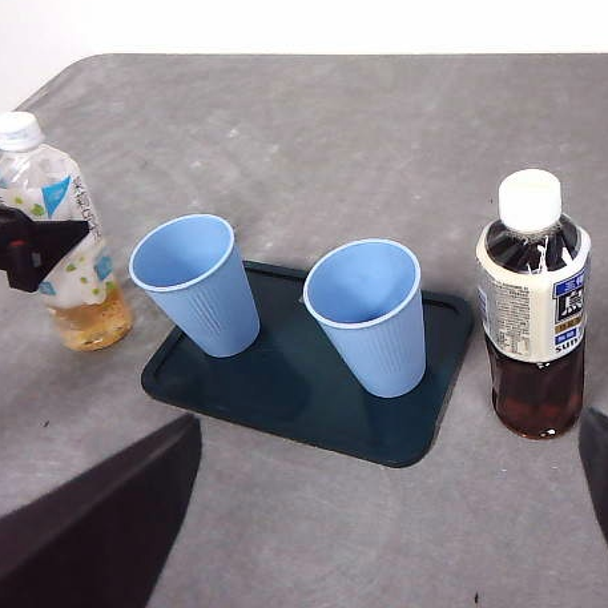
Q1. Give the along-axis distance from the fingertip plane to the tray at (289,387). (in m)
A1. 0.33 m.

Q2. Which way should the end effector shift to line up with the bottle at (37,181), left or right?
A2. Left.

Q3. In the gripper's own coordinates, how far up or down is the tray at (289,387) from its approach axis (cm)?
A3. 19 cm down.

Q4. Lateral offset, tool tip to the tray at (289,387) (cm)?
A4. 8 cm to the left.

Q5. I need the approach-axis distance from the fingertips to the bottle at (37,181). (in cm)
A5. 35 cm.

